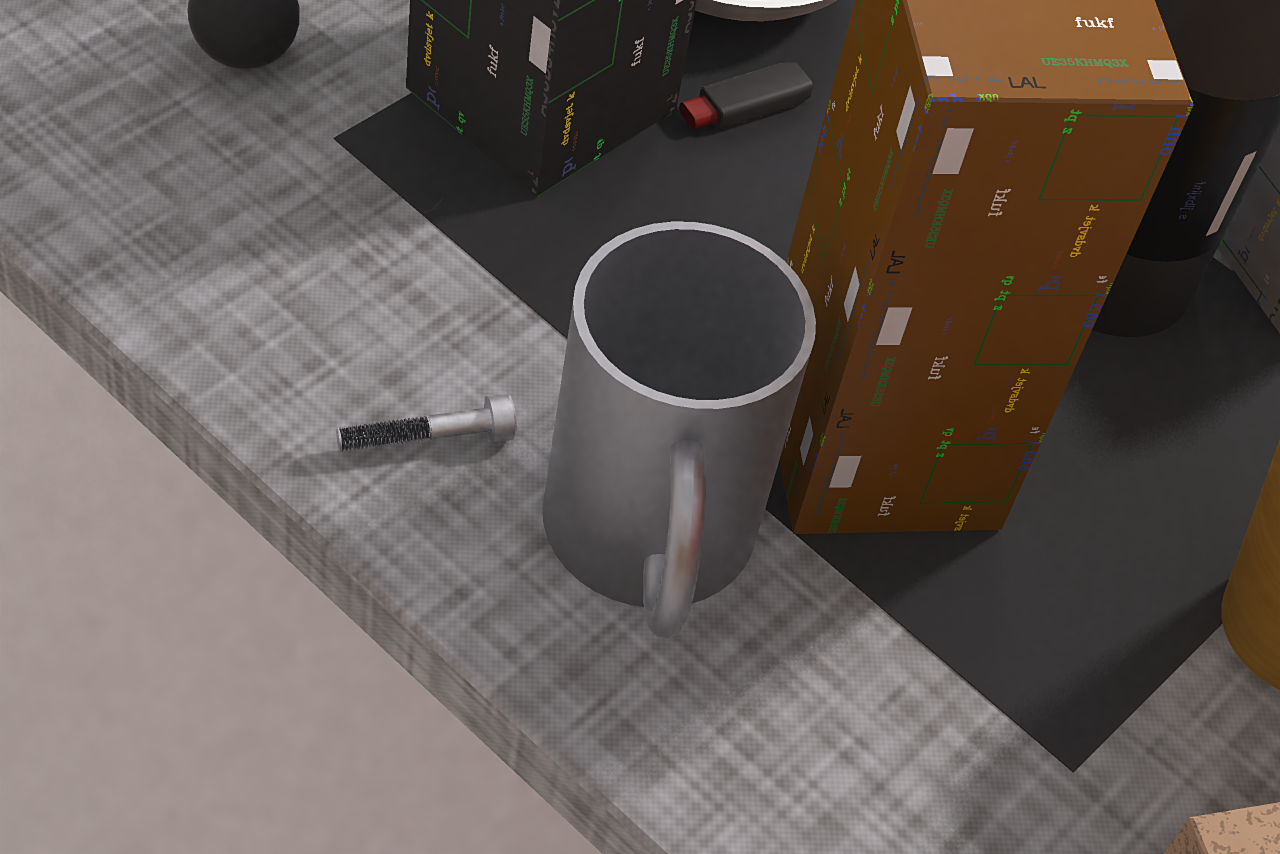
Query: What's the depth of the bolt located at 437,426 in this frame? I need it in cm.
Result: 67.4 cm
Query: I want to know how far the plug located at 748,96 is from the box located at 965,246. I need it in cm.
Result: 22.8 cm
Query: Let me know the depth of the plug located at 748,96. I need it in cm.
Result: 78.4 cm
Query: For this image, determine the depth of the box located at 965,246. I need it in cm.
Result: 57.3 cm
Query: Need to know how much deeper pixel 145,763 is than pixel 200,90. I need it in cm.
Result: 83.3 cm
Query: Range to the mug located at 657,445? I need it in cm.
Result: 59.0 cm
Query: Quick one: depth of pixel 914,82? I need it in cm.
Result: 54.0 cm
Query: I'd like the distance from the camera to pixel 560,458. I need it in cm.
Result: 63.1 cm
